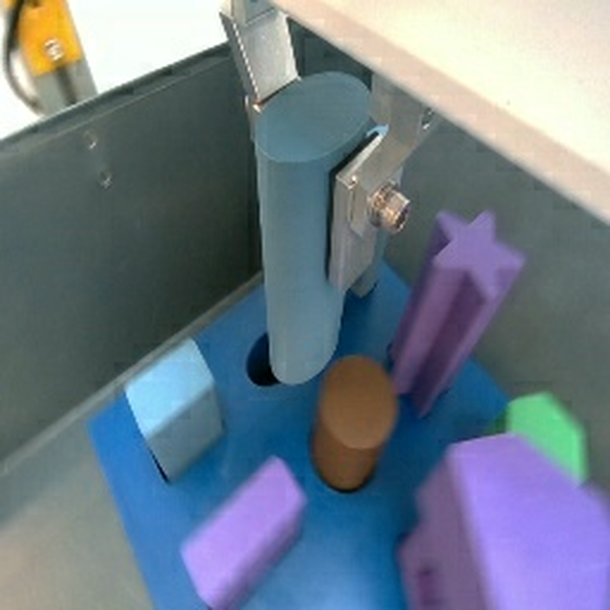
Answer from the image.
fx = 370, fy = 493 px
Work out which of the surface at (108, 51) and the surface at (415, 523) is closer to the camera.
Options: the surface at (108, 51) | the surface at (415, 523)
the surface at (415, 523)

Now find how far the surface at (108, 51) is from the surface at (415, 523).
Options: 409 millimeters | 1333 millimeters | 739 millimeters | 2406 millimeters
409 millimeters

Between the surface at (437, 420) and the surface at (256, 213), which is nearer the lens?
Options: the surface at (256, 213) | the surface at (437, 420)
the surface at (437, 420)

